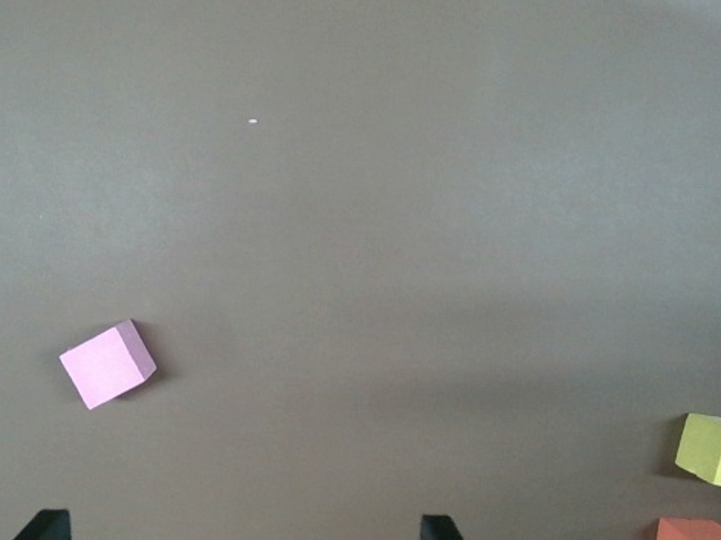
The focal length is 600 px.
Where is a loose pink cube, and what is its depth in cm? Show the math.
Position in the image: (107, 364)
Edge pixels: (74, 384), (144, 346)
Apparent span = √((144 - 74)² + (384 - 346)²) = 80 px
Physical span ≈ 7.5 cm
Distance from the camera = focal length × physical span / apparent span = 600 × 7.5 / 80 = 56.2 cm
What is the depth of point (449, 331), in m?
0.619
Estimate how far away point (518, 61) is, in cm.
58.6
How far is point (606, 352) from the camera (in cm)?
62.3
